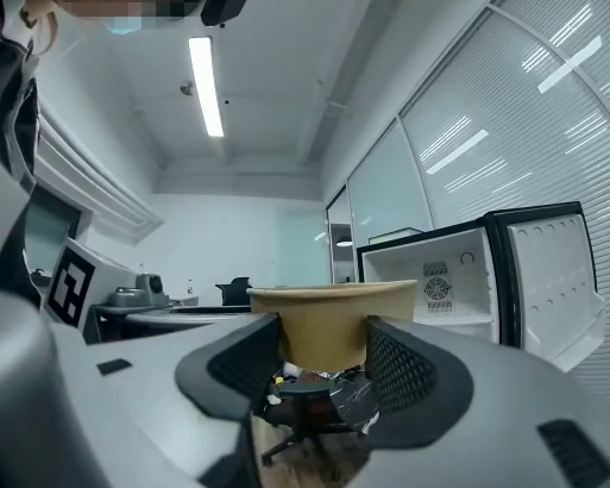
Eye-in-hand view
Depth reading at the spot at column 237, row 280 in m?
2.47 m

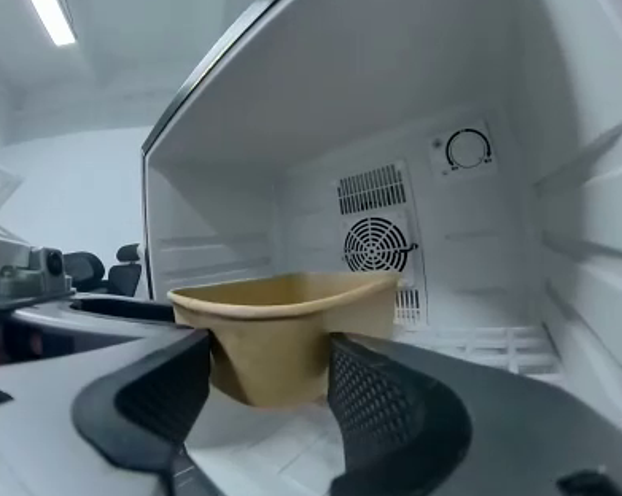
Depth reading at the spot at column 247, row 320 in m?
0.09 m

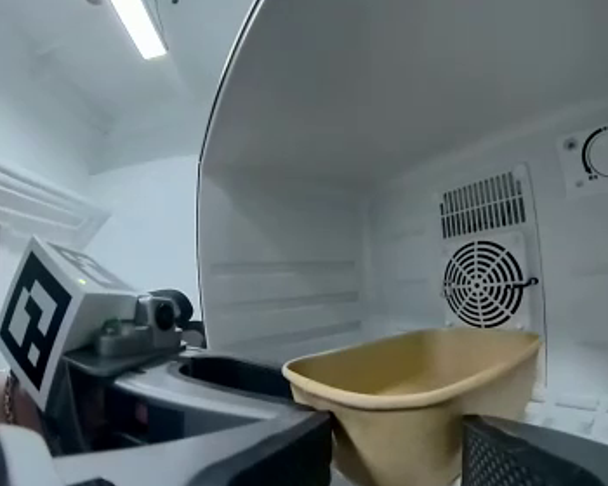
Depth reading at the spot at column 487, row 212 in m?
0.20 m

